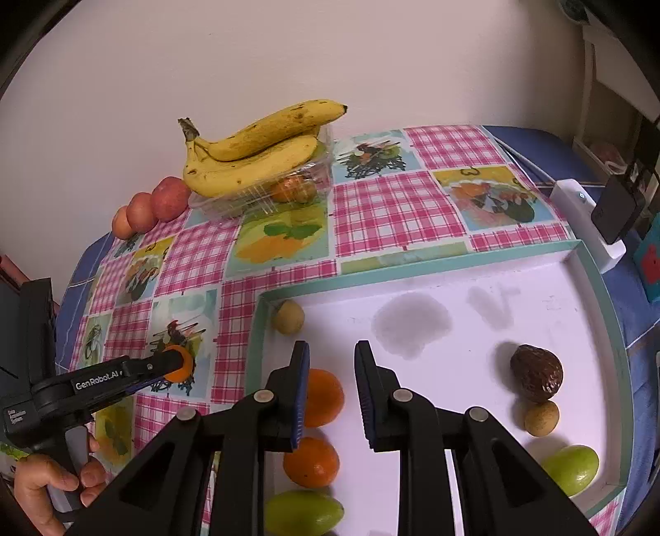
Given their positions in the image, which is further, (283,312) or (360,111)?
(360,111)

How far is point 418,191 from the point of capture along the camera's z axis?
25.6 cm

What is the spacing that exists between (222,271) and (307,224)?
10.7 cm

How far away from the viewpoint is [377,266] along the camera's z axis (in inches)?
8.40

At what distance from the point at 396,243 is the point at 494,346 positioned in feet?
0.402

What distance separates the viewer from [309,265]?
9.16 inches

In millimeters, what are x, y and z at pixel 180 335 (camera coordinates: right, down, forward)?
(-162, 58, 240)

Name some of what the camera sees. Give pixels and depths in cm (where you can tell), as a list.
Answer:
- tabletop [396, 206]: 24.4 cm
- plain pale wall [330, 54]
- clear plastic punnet [264, 194]

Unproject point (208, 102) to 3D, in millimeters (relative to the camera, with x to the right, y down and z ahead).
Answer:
(-193, -290, 297)

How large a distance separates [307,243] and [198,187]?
0.155 meters

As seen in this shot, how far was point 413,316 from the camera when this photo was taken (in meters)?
0.184

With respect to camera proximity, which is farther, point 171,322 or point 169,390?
point 171,322

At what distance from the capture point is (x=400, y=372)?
0.544ft

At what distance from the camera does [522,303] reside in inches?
6.32

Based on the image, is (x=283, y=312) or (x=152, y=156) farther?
(x=152, y=156)

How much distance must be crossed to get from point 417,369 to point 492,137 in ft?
1.190

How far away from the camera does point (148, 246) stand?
362 mm

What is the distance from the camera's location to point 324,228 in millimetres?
256
